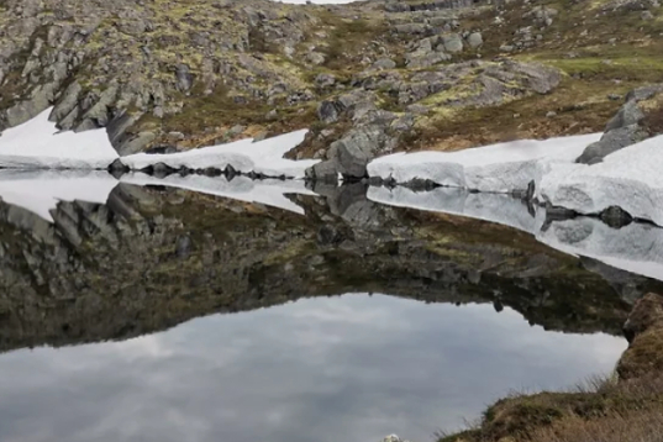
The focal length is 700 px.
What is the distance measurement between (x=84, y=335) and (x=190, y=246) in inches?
963

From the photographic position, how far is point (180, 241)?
6338 cm

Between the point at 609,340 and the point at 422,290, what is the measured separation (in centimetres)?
1455

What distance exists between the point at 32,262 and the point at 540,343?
127ft

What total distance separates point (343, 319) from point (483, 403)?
565 inches

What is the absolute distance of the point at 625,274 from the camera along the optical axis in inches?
1865

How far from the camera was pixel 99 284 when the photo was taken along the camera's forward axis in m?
48.1

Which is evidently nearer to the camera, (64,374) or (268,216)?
(64,374)

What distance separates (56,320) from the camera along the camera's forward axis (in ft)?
130

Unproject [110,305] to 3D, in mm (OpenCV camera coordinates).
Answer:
(-13333, 5111, 42925)

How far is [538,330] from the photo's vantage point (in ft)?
122

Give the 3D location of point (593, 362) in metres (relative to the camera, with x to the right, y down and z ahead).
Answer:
(11.86, 6.40, 31.66)

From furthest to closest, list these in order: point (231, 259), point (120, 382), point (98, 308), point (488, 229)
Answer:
1. point (488, 229)
2. point (231, 259)
3. point (98, 308)
4. point (120, 382)

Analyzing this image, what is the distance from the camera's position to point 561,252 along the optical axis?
5600 centimetres

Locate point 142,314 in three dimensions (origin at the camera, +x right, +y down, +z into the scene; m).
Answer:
(-10.96, 5.42, 41.25)

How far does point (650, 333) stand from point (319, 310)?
19552mm

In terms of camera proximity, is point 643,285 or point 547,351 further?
point 643,285

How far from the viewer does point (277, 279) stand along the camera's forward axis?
1994 inches

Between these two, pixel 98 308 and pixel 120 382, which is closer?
pixel 120 382

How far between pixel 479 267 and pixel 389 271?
6.76 meters

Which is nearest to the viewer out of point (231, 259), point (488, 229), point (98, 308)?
point (98, 308)

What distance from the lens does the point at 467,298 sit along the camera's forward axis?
44.7 metres

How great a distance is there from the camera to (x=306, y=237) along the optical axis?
218ft
